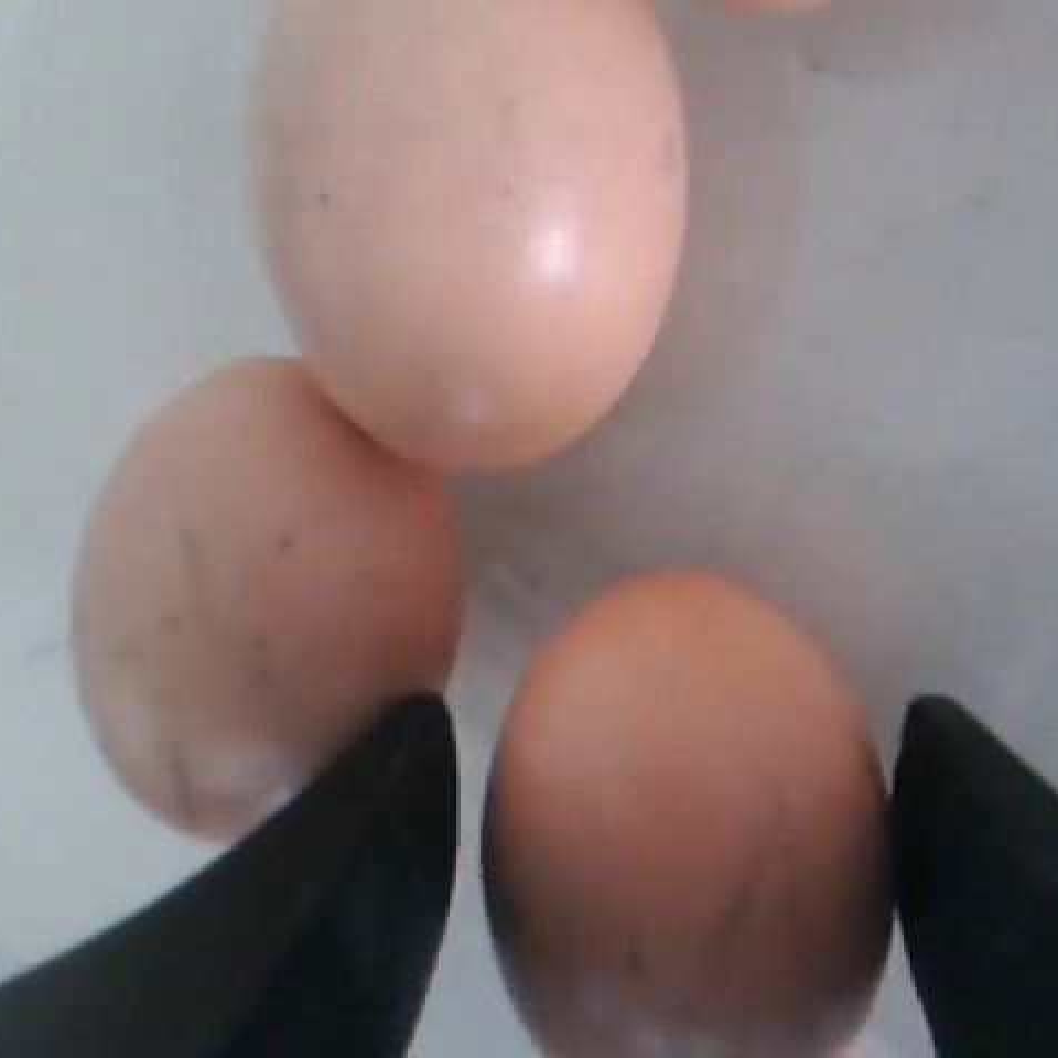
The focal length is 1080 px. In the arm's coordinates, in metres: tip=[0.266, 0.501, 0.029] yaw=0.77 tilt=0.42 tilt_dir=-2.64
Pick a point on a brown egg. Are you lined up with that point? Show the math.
Brown egg: at (686, 891)
Spot straight below the gripper: (679, 771)
Error right in the image ≈ 0.011 m
Error up in the image ≈ 0.004 m
Image right, in the arm's axes = (cos(yaw), sin(yaw)) = (cos(0.77), sin(0.77)) = (0.718, 0.696)
Image up, in the arm's axes = (-sin(yaw), cos(yaw)) = (-0.696, 0.718)
Move = error right × image right + error up × image up = 0.011 × (0.718, 0.696) + 0.004 × (-0.696, 0.718) = (0.005, 0.011) m
Goal = tip + move = (0.266, 0.501) + (0.005, 0.011) = (0.271, 0.512) m
Length of the move = √(0.005² + 0.011²) = 0.012 m
Lined up (within 0.02 m)? 0.012 < 0.02, so yes
